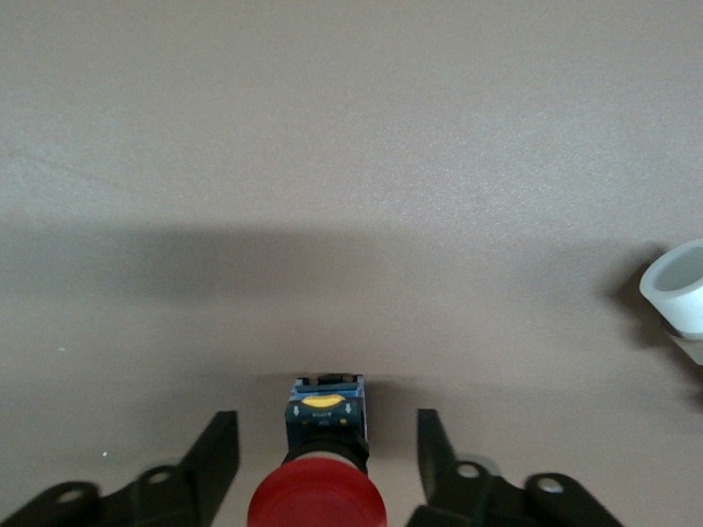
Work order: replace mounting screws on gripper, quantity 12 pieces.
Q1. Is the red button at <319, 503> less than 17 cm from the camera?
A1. yes

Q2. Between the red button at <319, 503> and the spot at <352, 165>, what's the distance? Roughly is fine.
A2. 13 cm

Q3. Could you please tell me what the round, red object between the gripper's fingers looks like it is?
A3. It looks like a red push button, similar to an emergency stop button.

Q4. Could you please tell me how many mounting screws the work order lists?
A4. The work order lists 12 pieces.

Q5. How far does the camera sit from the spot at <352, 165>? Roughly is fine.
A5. 18 cm

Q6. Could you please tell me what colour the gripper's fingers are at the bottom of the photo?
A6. The gripper's fingers are black.

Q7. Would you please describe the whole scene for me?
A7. The photo looks onto a plain, pale greyish surface with soft shadows across it. At the bottom, two dark gripper fingers sit on either side of a device with a round red top and a dark blue, labelled part. A white, rounded, hollow object is partly in view at the right edge.

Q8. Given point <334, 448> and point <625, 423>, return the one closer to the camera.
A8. point <334, 448>

